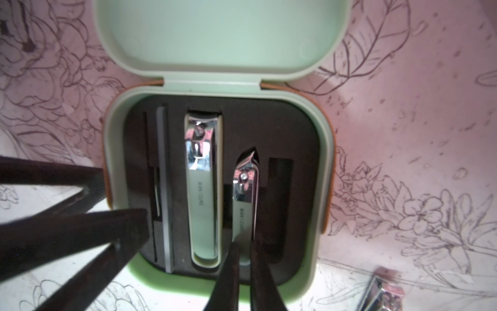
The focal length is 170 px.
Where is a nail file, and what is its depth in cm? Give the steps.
Position in the image: (163, 188)
Opposite edges: (160, 106), (170, 272)
Apparent size = sqrt((170 - 160)**2 + (272 - 106)**2) = 166 px
True size ~ 9.0 cm
Depth = focal length * true size / apparent size = 170 * 9.0 / 166 = 9.2 cm
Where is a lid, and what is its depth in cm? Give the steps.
Position in the image: (223, 35)
Opposite edges: (101, 44), (338, 44)
Apparent size = 338 - 101 = 237 px
True size ~ 10.6 cm
Depth = focal length * true size / apparent size = 170 * 10.6 / 237 = 7.6 cm
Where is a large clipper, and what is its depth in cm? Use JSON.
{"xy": [204, 193], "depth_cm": 9.0}
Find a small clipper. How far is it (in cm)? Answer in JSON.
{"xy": [246, 193], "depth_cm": 8.8}
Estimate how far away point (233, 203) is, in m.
0.090
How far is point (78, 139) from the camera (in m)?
0.108
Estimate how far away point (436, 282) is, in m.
0.104
